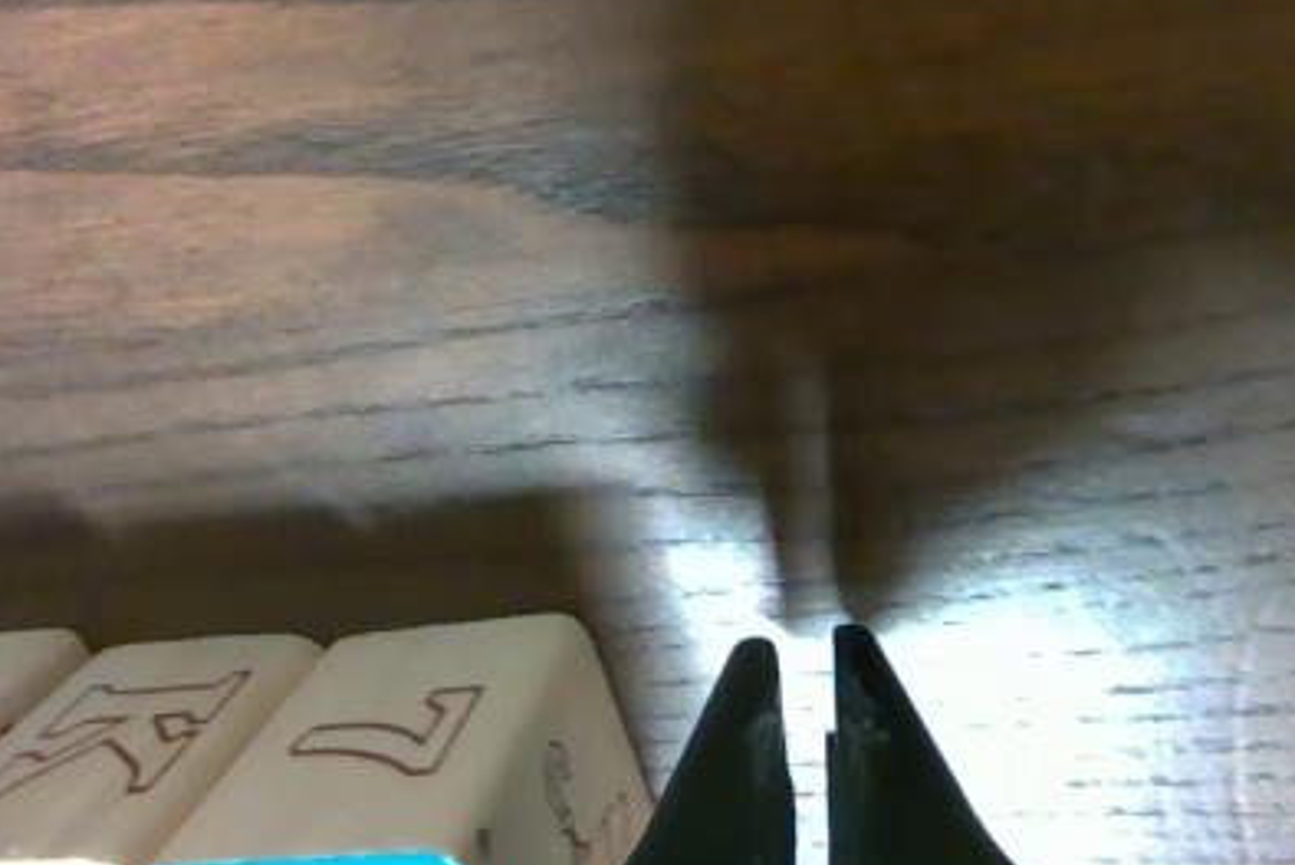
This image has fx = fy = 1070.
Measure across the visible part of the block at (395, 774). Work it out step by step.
Physical size: about 3.9 cm
Endpoints: (228, 774), (639, 774)
Size in the image = 639 - 228 = 411 px
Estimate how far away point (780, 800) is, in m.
0.071
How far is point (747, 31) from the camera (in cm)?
8.5
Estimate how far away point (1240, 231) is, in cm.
8.4
